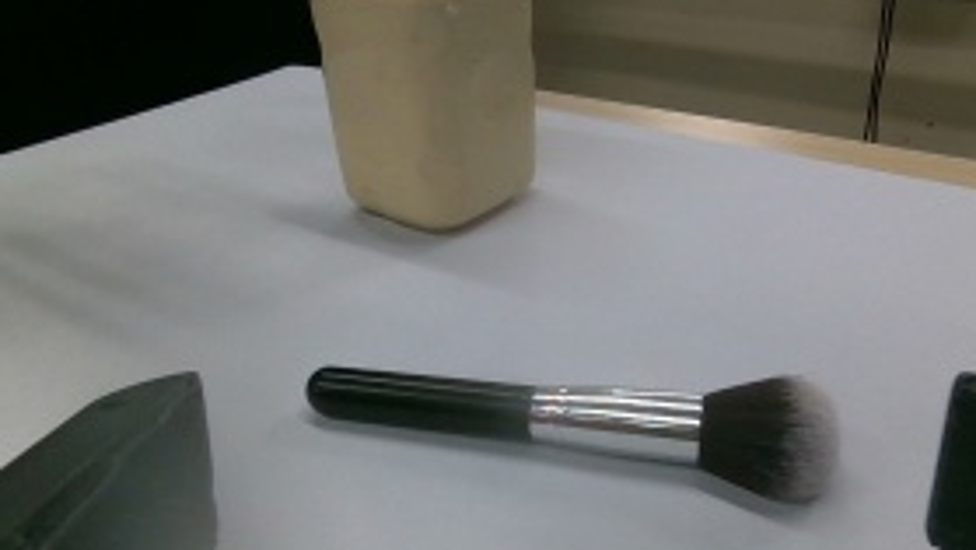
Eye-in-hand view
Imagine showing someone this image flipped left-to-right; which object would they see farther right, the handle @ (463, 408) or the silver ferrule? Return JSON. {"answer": "the handle"}
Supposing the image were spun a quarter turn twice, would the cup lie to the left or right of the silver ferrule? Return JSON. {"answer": "right"}
